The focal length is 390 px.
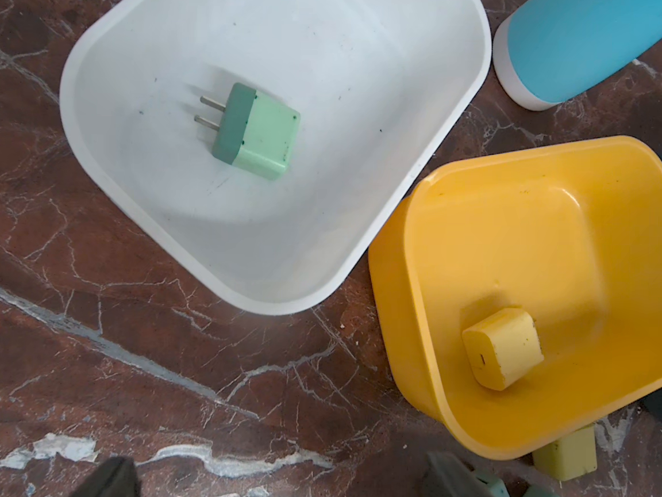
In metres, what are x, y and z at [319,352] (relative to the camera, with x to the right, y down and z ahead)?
(-0.009, 0.066, 0.260)

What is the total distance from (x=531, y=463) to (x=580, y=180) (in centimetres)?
22.0

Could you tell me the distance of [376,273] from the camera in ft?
0.866

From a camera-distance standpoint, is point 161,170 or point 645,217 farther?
point 645,217

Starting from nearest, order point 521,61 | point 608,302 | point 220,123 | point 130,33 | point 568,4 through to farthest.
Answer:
point 130,33, point 220,123, point 568,4, point 521,61, point 608,302

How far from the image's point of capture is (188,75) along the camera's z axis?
0.791 ft

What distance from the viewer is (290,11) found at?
10.96 inches

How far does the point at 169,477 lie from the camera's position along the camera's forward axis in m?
0.211

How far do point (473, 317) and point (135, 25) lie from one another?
28.7 centimetres

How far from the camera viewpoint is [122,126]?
0.217 m

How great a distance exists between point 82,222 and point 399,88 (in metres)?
0.242

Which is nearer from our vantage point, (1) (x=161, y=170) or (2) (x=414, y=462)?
(1) (x=161, y=170)

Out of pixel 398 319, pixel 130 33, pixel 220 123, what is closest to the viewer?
pixel 130 33

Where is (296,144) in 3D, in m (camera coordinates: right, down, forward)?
(-0.026, -0.067, 0.268)

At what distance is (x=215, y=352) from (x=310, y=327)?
0.212 feet

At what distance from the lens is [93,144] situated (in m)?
0.173

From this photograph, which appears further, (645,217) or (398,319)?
(645,217)

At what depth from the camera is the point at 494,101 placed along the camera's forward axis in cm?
35.6

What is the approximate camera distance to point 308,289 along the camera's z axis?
0.199m

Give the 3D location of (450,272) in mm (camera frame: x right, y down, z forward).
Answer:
(88, 18, 309)

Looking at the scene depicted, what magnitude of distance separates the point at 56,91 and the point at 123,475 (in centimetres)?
21.7

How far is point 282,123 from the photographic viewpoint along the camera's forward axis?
0.237 meters

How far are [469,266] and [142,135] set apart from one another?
0.252m
